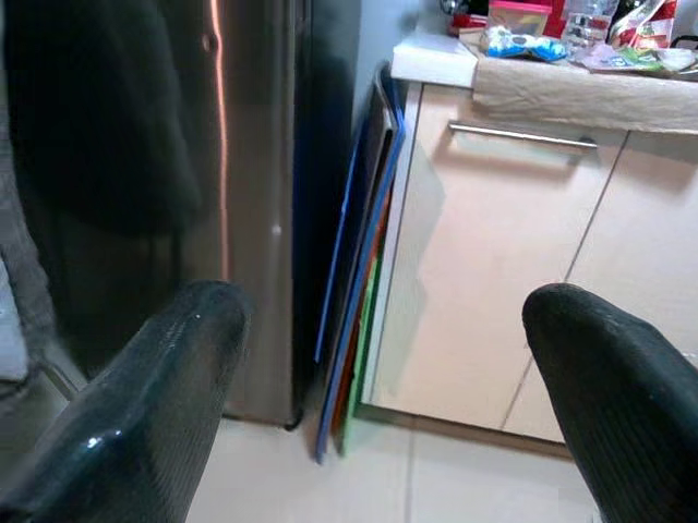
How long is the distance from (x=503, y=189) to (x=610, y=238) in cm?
18.2

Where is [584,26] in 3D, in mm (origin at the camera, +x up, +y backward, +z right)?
(334, -629, 335)

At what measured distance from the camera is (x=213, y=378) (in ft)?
0.26

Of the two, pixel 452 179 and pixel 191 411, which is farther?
pixel 452 179

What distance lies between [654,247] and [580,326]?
2.340 ft

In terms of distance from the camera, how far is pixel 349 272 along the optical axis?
2.206ft

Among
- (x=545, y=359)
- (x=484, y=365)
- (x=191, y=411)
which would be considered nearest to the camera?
(x=191, y=411)

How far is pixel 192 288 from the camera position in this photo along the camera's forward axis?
9.0cm

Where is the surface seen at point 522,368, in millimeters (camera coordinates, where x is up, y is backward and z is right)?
(-198, -817, 320)

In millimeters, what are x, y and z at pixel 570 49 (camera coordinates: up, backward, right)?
(290, -606, 304)

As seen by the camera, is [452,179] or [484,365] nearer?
[452,179]

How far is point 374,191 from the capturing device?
1.957ft

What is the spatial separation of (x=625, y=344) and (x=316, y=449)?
0.89m

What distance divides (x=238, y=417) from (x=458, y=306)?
539mm

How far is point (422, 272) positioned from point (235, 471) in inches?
20.88

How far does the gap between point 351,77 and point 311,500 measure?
84.5 cm

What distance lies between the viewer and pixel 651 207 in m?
0.63

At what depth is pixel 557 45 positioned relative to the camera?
56.4 centimetres

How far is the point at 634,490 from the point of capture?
6.6 cm

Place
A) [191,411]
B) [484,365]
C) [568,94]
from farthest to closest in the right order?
[484,365] → [568,94] → [191,411]

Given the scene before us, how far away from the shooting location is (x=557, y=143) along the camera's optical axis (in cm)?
59.1

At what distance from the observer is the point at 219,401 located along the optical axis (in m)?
0.09
